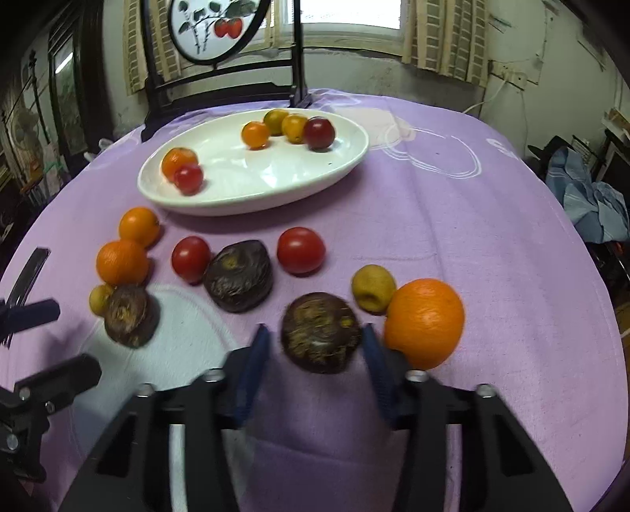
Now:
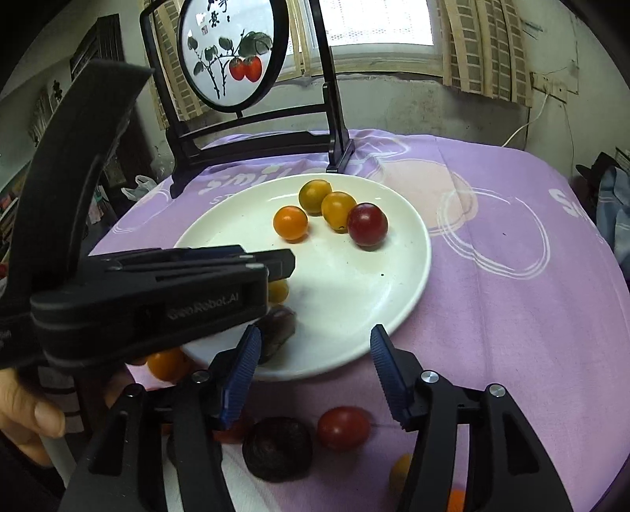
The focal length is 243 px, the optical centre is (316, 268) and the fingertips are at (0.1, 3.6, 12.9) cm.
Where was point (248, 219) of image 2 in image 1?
[215, 138]
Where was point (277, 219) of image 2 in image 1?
[244, 131]
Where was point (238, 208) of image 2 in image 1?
[207, 133]
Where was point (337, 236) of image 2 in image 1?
[293, 146]
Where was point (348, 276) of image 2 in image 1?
[301, 165]
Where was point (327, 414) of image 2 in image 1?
[286, 234]
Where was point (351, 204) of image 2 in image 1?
[306, 121]
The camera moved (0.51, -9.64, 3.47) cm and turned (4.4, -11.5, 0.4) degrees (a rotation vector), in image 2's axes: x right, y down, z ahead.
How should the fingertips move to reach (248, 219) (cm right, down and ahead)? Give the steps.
In image 1: (215, 138)
Lens distortion: too large to triangulate
Estimated depth ≈ 29.3 cm
Right of the camera ≈ -8.5 cm
Down from the camera ≈ -6.2 cm
From the fingertips = (right, down, depth) − fingertips = (-8.5, -6.2, 29.3) − (0.1, 3.6, 12.9) = (-8.6, -9.8, 16.4) cm
Is that point where the fingertips would close? no
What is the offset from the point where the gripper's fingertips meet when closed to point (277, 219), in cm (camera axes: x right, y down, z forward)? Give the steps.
In image 1: (244, 131)
Lens distortion: too large to triangulate
Estimated depth ≈ 24.0 cm
Right of the camera ≈ -4.0 cm
Down from the camera ≈ -4.9 cm
From the fingertips = (right, down, depth) − fingertips = (-4.0, -4.9, 24.0) − (0.1, 3.6, 12.9) = (-4.1, -8.5, 11.1) cm
Is that point where the fingertips would close? no
